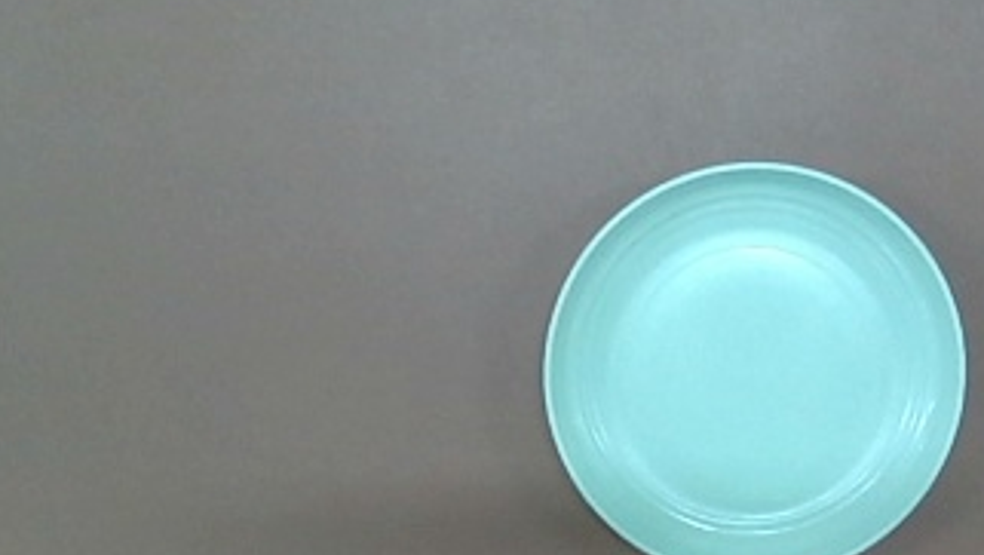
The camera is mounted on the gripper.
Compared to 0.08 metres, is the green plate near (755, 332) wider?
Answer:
Yes
